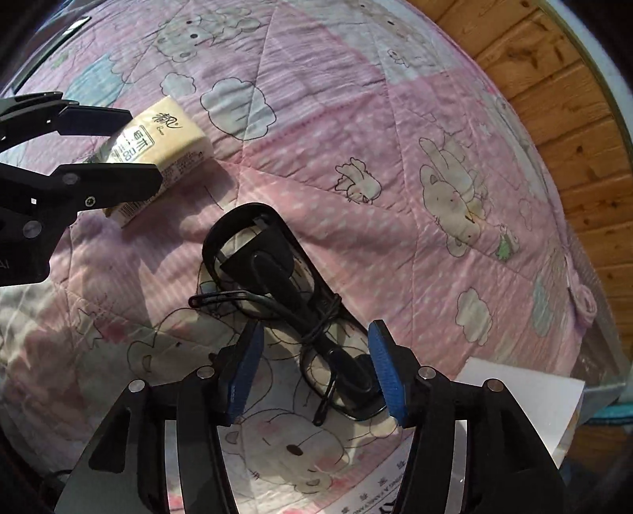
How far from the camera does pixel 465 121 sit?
210 millimetres

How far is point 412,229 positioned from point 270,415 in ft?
0.53

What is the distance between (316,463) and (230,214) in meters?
0.18

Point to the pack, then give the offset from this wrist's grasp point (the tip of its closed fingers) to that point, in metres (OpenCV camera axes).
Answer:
(166, 135), offset (-0.085, -0.109, -0.022)

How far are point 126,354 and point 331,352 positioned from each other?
4.98 inches

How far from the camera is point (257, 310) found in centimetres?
13.6

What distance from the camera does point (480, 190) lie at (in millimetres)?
200

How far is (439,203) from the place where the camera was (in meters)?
0.18

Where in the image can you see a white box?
[514, 394]

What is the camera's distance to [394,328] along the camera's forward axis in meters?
0.16

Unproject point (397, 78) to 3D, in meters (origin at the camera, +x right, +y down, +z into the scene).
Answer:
(0.086, -0.188, 0.187)

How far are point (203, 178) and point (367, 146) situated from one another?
11.9cm

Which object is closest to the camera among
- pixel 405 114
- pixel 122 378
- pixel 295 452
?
pixel 122 378

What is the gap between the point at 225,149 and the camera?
0.14m

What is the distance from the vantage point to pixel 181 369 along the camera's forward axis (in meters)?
0.12

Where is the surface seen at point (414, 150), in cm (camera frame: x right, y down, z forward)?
(8.6, -9.5, 17.9)

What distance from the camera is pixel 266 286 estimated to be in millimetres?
121

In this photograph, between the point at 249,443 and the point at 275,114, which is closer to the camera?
the point at 249,443
